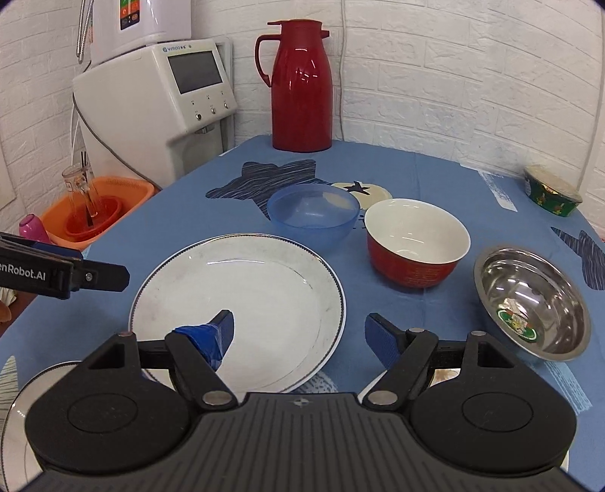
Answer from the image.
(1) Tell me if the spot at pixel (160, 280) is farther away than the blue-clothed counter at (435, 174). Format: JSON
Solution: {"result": false}
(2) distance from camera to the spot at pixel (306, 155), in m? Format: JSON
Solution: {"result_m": 0.561}
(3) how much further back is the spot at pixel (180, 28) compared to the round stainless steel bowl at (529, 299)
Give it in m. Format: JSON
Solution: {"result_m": 0.253}
